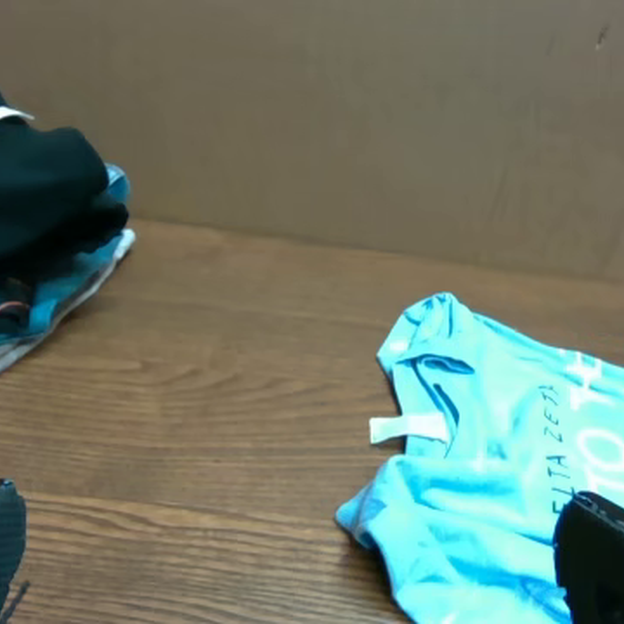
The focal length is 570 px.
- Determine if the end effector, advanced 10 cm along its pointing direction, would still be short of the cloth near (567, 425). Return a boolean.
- True
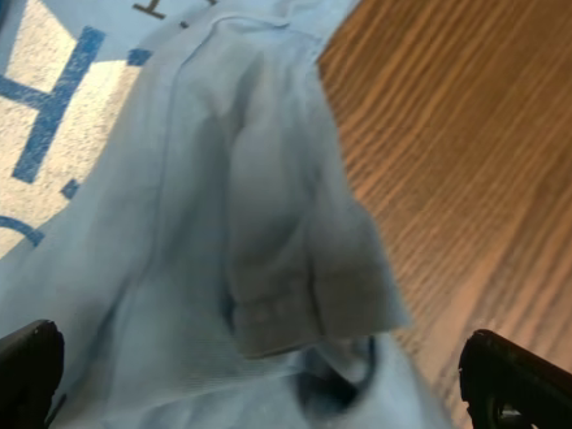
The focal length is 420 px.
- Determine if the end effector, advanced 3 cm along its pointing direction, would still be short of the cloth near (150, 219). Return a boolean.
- True
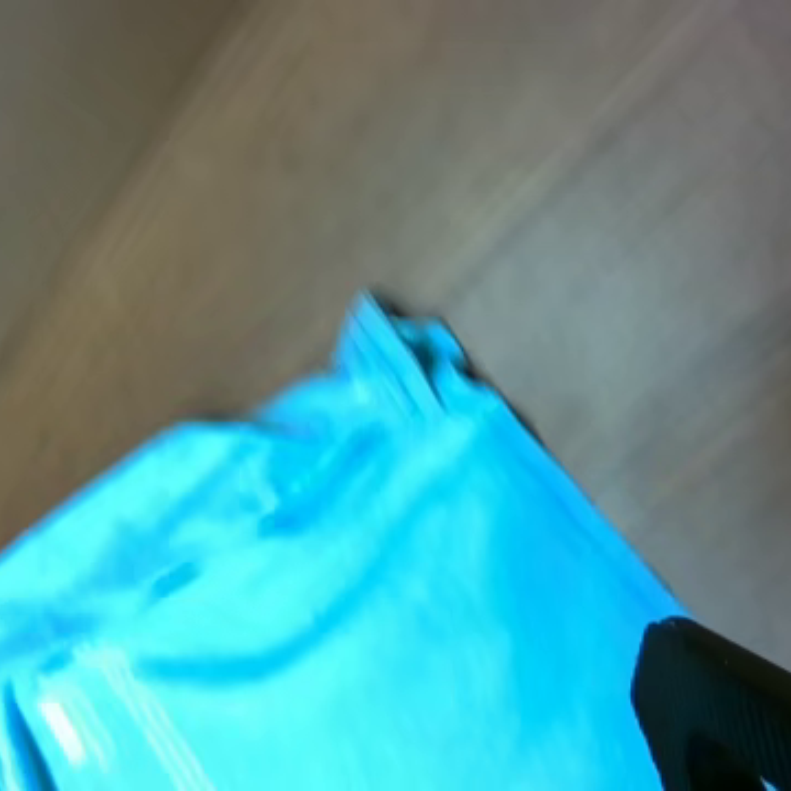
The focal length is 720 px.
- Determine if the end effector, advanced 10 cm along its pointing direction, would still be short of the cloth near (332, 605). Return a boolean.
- True
